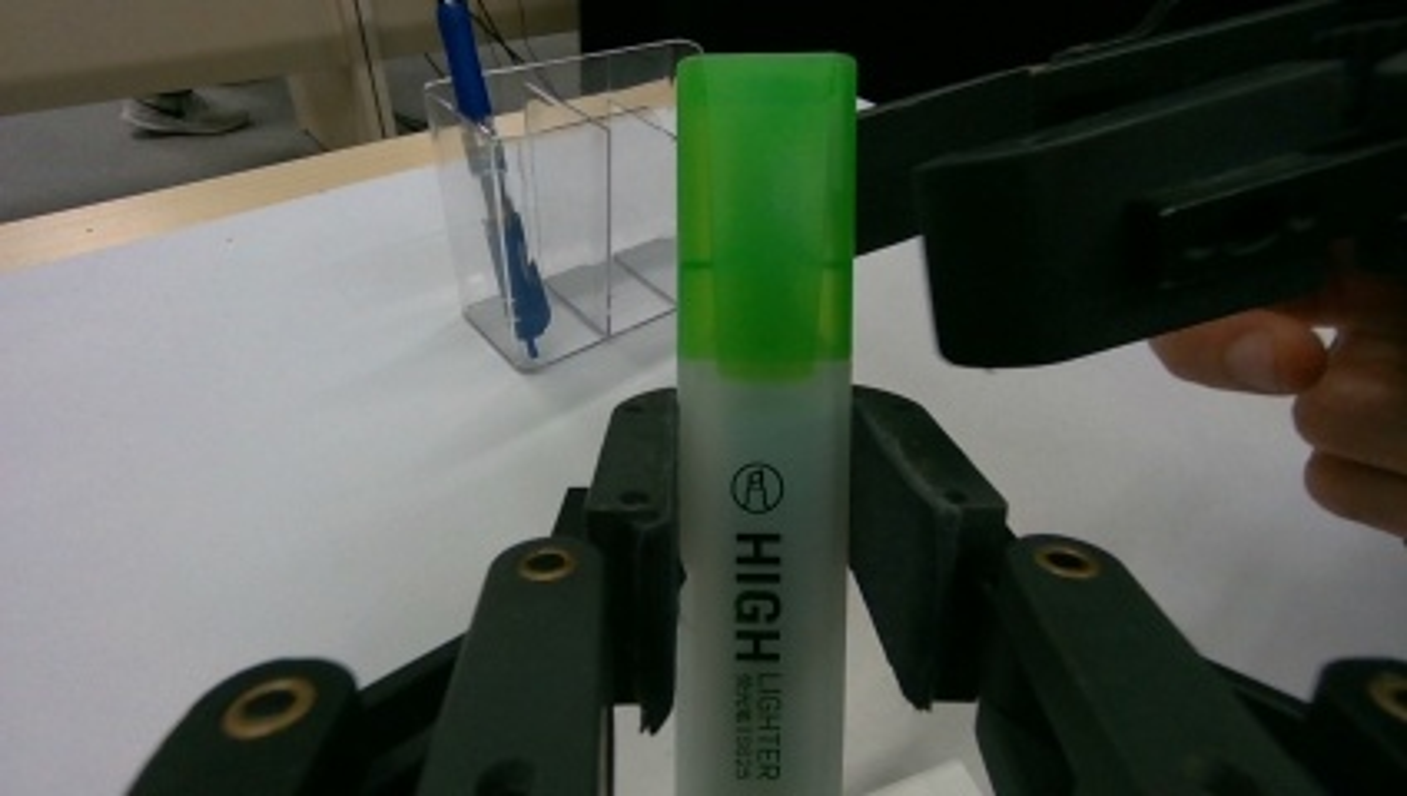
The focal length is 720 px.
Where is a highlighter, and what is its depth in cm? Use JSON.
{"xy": [764, 140], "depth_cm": 7.7}
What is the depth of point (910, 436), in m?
0.084
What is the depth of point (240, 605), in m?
0.214
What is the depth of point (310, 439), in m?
0.265
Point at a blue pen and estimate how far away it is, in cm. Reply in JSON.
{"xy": [516, 270], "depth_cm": 27.1}
